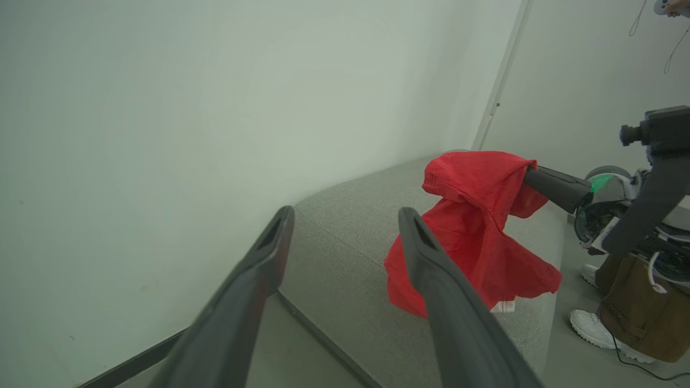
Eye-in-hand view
Q1. Out of pixel (144, 338) and pixel (413, 85), which one is the farther away? Answer in JSON.
A1. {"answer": "pixel (413, 85)"}

Q2. Between pixel (171, 291) and pixel (577, 295), which is further from where the shot was taken? Answer in JSON.
A2. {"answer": "pixel (577, 295)"}

Q3. Could you figure out which of pixel (279, 168) and pixel (405, 89) is farther away? Answer in JSON.
A3. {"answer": "pixel (405, 89)"}

